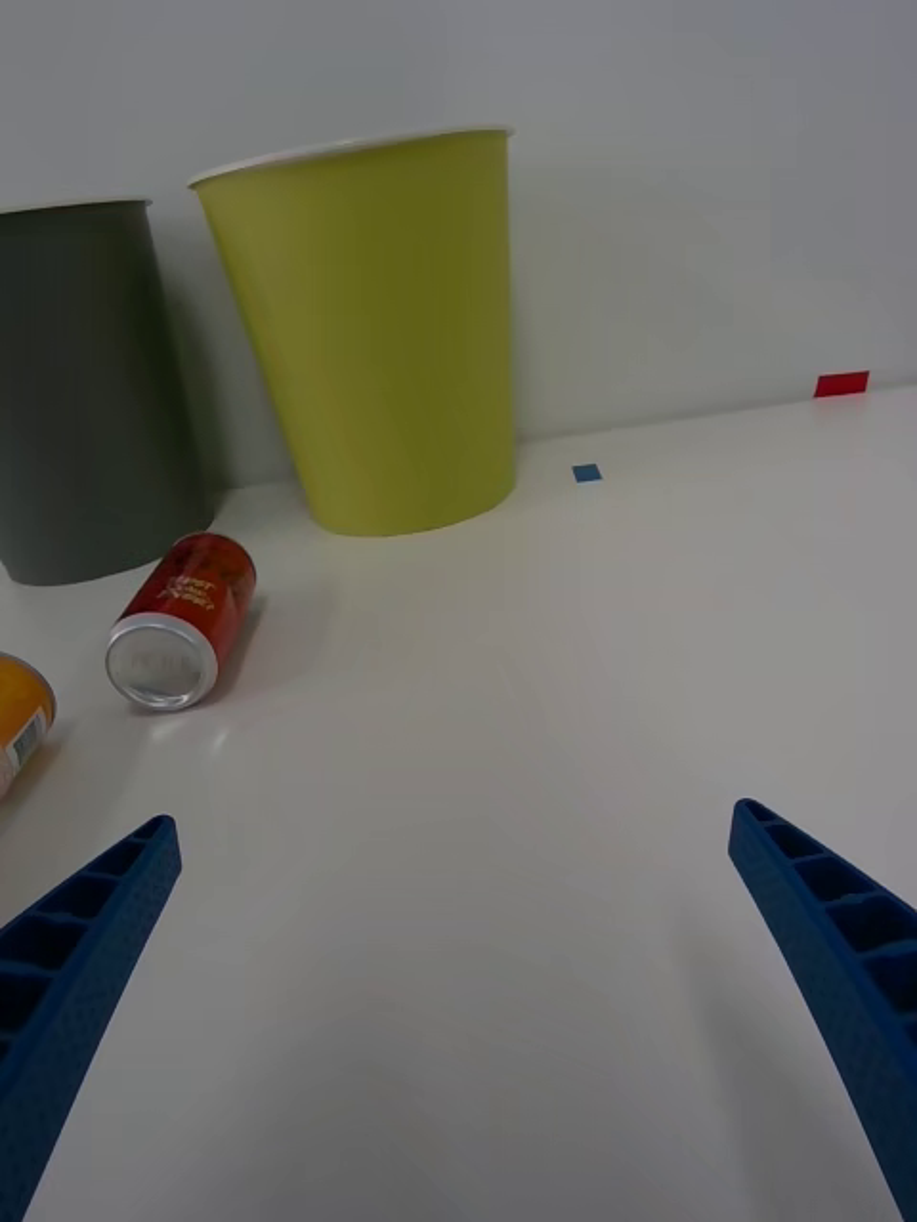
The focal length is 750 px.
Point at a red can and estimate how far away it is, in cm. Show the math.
Position in the image: (180, 631)
Edge pixels: (133, 597), (232, 644)
Size in pixels = √((232 − 133)² + (644 − 597)²) = 110 px
Actual size ≈ 5.0 cm
Distance = focal length × actual size / size in pixels = 750 × 5.0 / 110 = 34.1 cm
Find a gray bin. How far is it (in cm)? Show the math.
Position in the image: (96, 447)
Edge pixels: (72, 204), (109, 571)
Size in pixels = √((109 − 72)² + (571 − 204)²) = 369 px
Actual size ≈ 23.1 cm
Distance = focal length × actual size / size in pixels = 750 × 23.1 / 369 = 47.0 cm
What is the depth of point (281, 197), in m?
0.401
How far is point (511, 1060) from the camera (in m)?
0.188
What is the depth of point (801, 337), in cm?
62.9
